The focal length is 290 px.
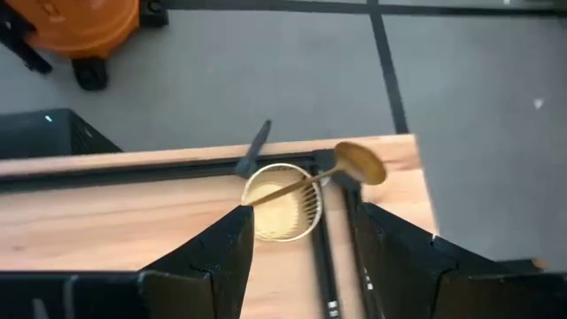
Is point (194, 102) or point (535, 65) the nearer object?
point (194, 102)

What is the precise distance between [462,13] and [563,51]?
2.250ft

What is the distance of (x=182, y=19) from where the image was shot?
1380 mm

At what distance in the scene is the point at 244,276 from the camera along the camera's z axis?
90mm

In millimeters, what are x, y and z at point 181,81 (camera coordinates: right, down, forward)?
(-452, -361, 1298)

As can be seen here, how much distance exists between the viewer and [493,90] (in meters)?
1.62

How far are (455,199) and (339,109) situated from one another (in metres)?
0.72

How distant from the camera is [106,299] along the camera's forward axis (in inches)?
1.41

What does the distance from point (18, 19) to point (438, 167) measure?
5.906 ft

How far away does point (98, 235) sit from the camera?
1.155 feet

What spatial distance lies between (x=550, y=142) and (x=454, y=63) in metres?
0.69

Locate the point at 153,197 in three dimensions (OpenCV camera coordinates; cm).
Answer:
(-16.6, 4.6, 37.5)

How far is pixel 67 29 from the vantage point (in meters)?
1.00

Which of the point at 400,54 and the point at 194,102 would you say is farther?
the point at 400,54

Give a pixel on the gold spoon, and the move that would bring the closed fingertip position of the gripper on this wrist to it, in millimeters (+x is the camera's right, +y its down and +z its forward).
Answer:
(360,163), offset (57, -17, 136)

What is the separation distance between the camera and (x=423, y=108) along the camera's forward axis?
1503mm

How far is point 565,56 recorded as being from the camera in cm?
177.6

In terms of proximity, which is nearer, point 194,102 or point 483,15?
point 194,102

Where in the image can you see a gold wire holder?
(283, 213)
